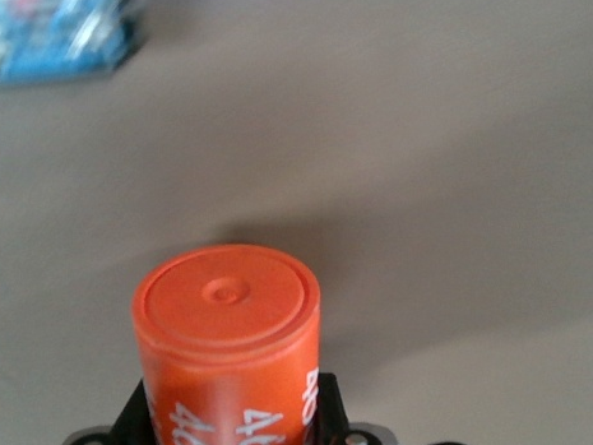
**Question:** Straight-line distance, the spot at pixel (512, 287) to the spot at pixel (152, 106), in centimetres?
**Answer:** ~12.7 centimetres

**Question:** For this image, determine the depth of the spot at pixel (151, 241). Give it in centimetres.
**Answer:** ~15.0 centimetres

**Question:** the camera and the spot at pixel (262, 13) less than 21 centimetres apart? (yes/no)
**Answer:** Yes

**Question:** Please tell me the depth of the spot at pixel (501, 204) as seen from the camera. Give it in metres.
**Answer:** ~0.152 metres

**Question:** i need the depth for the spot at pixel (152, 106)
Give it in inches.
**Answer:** ~5.2 inches

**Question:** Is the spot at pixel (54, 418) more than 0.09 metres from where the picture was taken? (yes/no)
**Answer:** Yes

